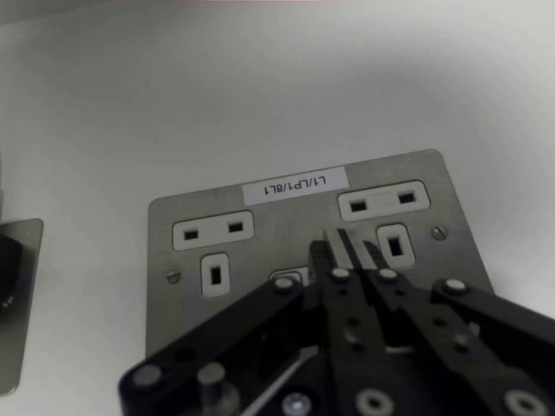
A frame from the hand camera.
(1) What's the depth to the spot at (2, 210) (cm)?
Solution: 21.4 centimeters.
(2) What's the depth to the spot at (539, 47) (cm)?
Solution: 21.2 centimeters.
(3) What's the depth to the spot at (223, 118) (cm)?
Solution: 22.0 centimeters.
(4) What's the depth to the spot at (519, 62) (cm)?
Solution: 20.9 centimeters.
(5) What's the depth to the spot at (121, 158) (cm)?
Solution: 21.8 centimeters.
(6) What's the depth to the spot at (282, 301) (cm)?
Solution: 11.2 centimeters.
